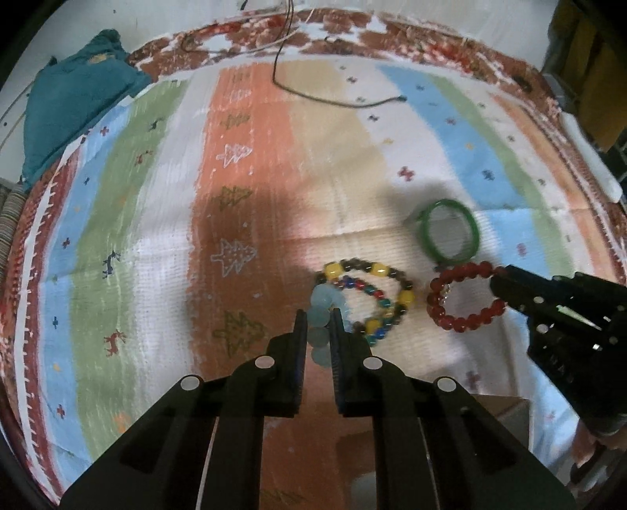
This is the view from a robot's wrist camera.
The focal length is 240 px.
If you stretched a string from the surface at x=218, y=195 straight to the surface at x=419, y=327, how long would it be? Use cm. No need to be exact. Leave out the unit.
23
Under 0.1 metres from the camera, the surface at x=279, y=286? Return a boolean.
false
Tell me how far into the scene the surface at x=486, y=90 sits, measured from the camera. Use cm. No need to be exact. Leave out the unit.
42
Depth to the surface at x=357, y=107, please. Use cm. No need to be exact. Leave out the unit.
30
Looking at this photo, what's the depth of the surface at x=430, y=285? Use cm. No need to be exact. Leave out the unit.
19
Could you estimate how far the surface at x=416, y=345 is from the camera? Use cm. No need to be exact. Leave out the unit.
18
